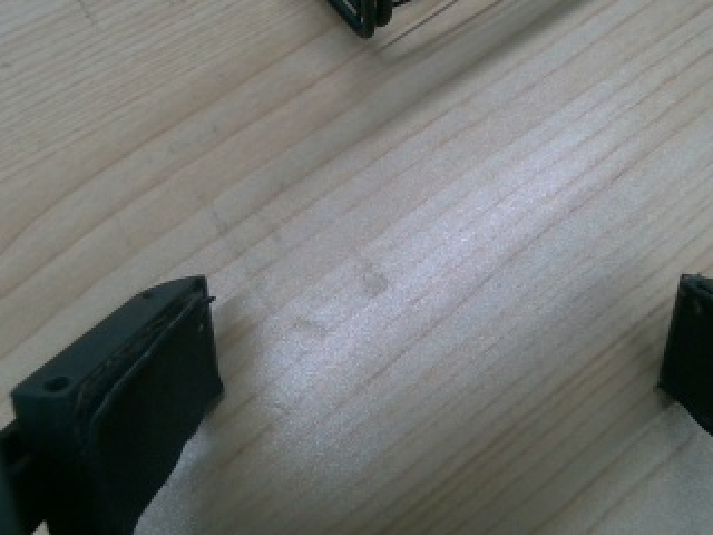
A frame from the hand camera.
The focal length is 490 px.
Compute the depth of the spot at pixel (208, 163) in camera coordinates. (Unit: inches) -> 4.6 inches
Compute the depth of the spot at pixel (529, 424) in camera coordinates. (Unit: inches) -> 3.7 inches
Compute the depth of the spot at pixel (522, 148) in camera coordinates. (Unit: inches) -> 4.4 inches
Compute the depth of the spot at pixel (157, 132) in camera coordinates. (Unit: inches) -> 4.7 inches
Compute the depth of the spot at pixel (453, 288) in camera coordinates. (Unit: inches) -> 4.1 inches
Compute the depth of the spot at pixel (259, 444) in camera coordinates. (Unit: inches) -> 3.9 inches
